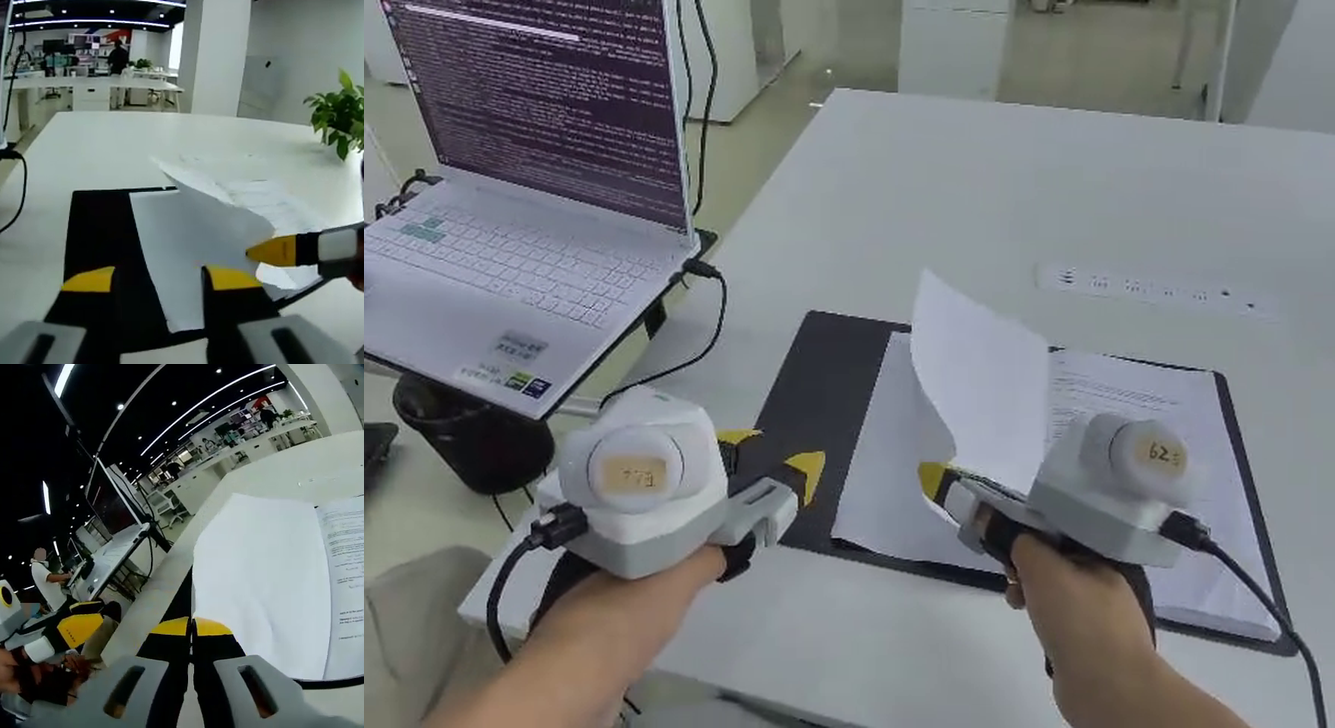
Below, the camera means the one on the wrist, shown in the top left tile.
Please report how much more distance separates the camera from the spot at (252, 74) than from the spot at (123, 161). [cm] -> 288.1
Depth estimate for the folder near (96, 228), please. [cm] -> 34.6
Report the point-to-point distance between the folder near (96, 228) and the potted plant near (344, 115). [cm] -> 97.8
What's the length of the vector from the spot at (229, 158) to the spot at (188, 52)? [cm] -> 273.1
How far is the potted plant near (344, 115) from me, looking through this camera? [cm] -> 75.9
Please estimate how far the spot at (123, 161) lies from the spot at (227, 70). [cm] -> 279.5
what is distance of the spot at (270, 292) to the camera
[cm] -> 26.7
